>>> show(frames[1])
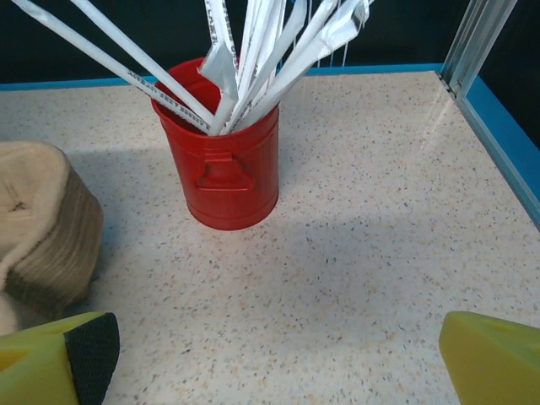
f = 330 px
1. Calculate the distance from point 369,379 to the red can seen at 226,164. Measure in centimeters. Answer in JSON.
{"estimate_cm": 18.0}
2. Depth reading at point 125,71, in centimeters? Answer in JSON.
{"estimate_cm": 20.1}
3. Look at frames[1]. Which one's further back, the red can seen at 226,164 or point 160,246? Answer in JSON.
{"estimate": "point 160,246"}
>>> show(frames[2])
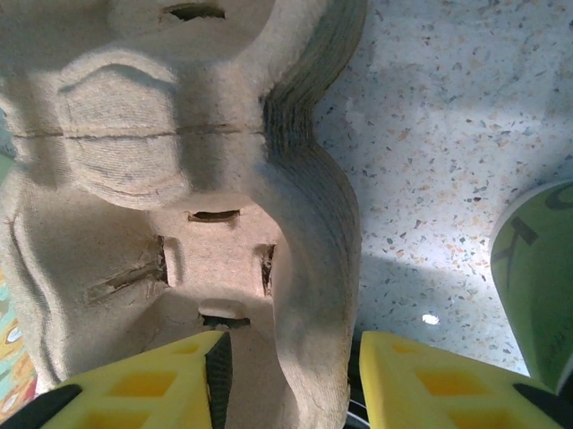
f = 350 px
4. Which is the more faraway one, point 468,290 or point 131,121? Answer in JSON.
{"estimate": "point 468,290"}
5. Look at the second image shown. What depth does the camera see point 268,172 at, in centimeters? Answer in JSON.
{"estimate_cm": 8.2}
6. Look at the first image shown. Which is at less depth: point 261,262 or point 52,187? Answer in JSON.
{"estimate": "point 52,187"}
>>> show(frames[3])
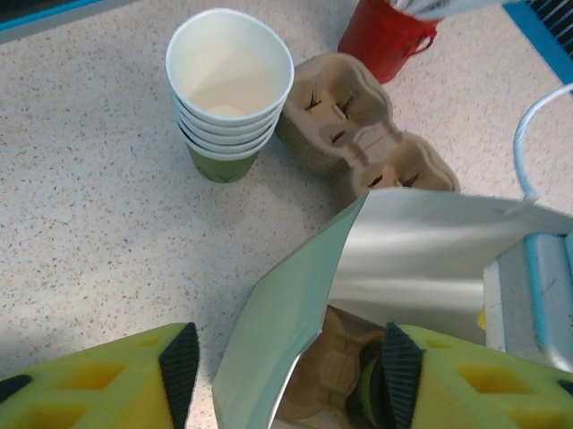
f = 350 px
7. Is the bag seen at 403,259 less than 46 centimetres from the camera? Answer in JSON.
{"estimate": true}
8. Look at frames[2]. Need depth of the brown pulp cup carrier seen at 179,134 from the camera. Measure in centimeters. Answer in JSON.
{"estimate_cm": 8.0}
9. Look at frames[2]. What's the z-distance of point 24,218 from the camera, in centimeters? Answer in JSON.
{"estimate_cm": 10.3}
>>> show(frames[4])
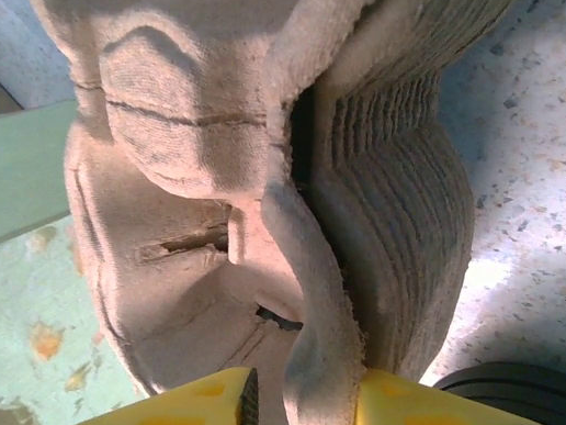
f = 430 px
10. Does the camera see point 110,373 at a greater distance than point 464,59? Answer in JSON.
{"estimate": true}
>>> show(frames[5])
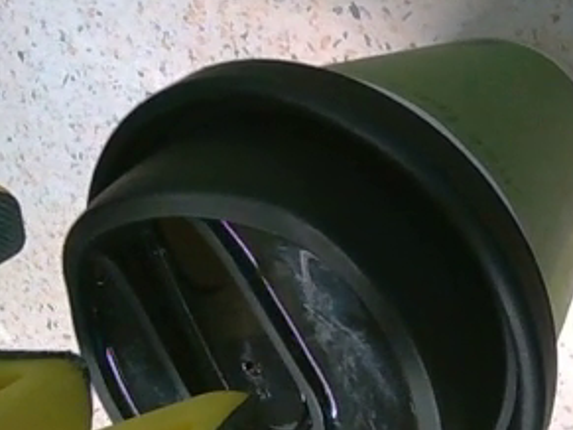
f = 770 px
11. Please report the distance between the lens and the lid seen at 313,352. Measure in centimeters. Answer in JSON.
{"estimate_cm": 11.1}
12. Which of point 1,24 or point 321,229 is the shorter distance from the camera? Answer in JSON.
{"estimate": "point 321,229"}
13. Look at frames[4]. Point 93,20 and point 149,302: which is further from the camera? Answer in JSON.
{"estimate": "point 149,302"}
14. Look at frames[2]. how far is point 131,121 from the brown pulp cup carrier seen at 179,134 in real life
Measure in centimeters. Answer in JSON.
{"estimate_cm": 1.1}
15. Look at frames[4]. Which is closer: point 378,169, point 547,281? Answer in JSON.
{"estimate": "point 378,169"}
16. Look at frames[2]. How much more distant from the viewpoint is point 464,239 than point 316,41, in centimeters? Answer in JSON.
{"estimate_cm": 9.4}
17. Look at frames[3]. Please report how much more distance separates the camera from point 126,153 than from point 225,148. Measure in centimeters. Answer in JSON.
{"estimate_cm": 10.9}
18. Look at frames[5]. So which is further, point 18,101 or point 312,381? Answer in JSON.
{"estimate": "point 18,101"}
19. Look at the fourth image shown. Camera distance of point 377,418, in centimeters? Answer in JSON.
{"estimate_cm": 6.6}
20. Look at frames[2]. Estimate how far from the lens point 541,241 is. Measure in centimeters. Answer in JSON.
{"estimate_cm": 11.0}
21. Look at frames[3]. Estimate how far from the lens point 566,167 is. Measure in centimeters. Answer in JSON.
{"estimate_cm": 50.6}
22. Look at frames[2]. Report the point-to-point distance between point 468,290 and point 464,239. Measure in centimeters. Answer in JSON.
{"estimate_cm": 2.7}
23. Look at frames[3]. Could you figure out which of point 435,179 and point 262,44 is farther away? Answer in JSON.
{"estimate": "point 435,179"}
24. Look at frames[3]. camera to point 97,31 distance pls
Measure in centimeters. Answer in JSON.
{"estimate_cm": 41.4}
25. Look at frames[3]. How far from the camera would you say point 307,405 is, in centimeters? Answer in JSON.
{"estimate_cm": 31.8}
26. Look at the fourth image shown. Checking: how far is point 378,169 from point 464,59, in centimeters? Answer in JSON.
{"estimate_cm": 7.9}
